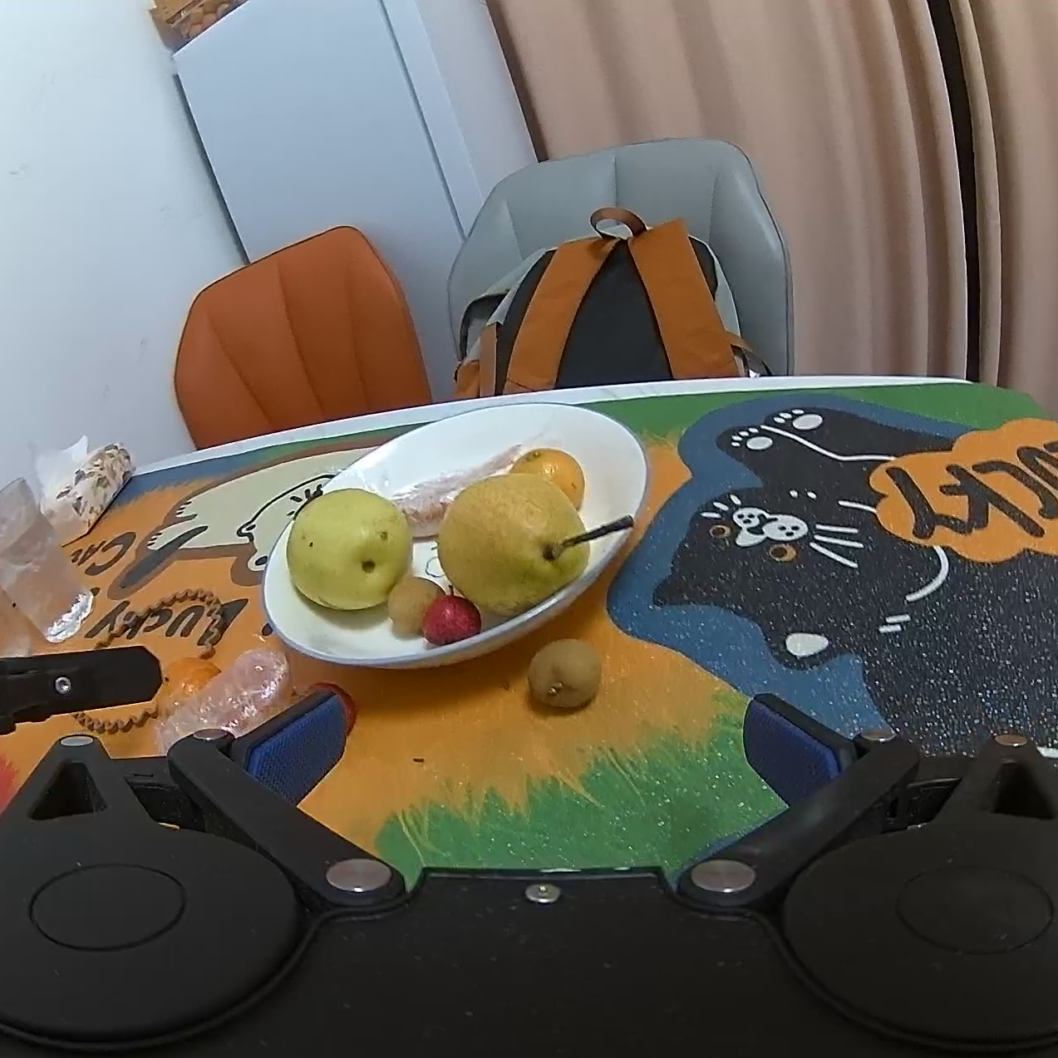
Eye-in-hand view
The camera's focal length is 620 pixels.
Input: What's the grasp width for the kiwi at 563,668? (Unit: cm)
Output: 2.8
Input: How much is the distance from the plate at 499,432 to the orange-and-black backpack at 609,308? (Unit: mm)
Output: 362
